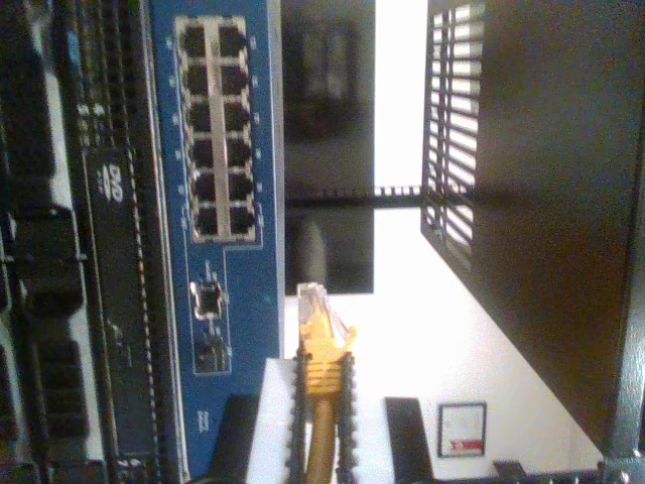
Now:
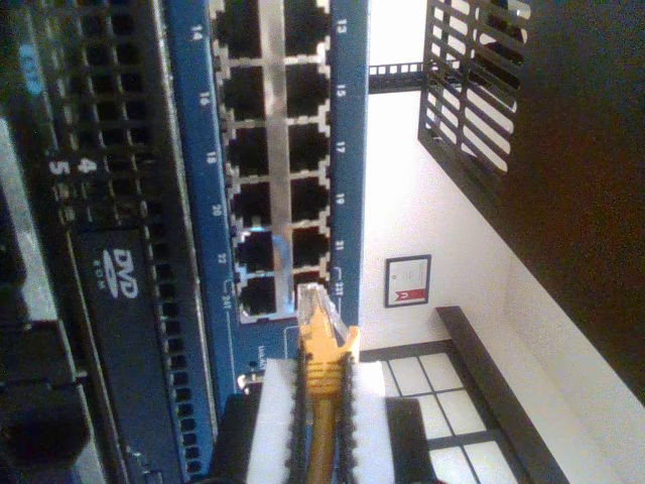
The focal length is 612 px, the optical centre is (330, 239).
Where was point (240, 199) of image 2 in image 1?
[193, 148]
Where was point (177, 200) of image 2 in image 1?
[149, 135]
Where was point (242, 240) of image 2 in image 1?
[194, 178]
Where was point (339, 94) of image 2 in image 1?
[253, 83]
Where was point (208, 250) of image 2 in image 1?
[171, 182]
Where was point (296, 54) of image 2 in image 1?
[226, 57]
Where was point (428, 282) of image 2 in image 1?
[484, 432]
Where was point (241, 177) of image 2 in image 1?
[194, 134]
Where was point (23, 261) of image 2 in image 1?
[55, 159]
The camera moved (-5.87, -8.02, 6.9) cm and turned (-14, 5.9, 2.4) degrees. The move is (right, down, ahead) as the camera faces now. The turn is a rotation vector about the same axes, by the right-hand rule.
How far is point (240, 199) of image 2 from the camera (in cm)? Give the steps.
Match in image 1: (193, 148)
Lens distortion: small
Corrected for the turn = (193, 148) rotated by (14, -5.9, -2.4) degrees = (105, -12)
Disparity in y = -12 − 199 = -211 px
Pixels from centre = -12 − 239 = -251 px
Depth = (focal length × move down − pixels from centre × move ahead) ÷ disparity = (612 × (-8.02) − (-251) × 6.9) ÷ (-211) = (-4908.24 − (-1731.9)) ÷ (-211) = -3176.34 ÷ (-211) = 15.1 cm
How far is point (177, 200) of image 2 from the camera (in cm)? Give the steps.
Match in image 1: (149, 135)
Lens distortion: small
Corrected for the turn = (149, 135) rotated by (14, -5.9, -2.4) degrees = (53, -26)
Disparity in y = -26 − 200 = -226 px
Pixels from centre = -26 − 239 = -265 px
Depth = (focal length × move down − pixels from centre × move ahead) ÷ disparity = (612 × (-8.02) − (-265) × 6.9) ÷ (-226) = (-4908.24 − (-1828.5)) ÷ (-226) = -3079.74 ÷ (-226) = 13.6 cm
